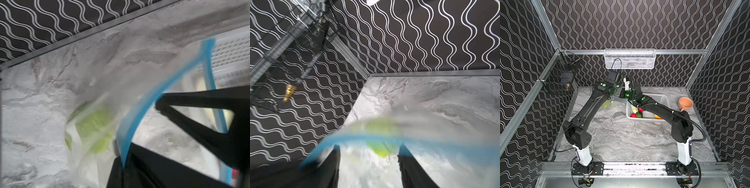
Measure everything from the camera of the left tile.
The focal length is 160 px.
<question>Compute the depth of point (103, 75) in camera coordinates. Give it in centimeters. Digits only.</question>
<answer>42.7</answer>
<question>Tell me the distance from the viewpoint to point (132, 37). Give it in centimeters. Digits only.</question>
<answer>42.8</answer>
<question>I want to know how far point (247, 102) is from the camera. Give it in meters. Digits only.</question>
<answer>0.104</answer>
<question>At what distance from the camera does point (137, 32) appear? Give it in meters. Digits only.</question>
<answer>0.428</answer>
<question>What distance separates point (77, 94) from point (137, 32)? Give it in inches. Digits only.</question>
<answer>9.2</answer>
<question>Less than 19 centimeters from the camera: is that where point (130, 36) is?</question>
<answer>No.</answer>
